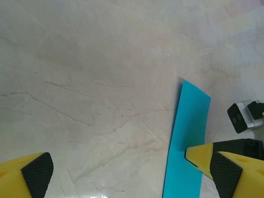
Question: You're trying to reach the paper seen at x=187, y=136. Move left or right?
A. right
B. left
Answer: A. right

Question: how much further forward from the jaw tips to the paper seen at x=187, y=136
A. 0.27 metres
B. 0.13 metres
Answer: B. 0.13 metres

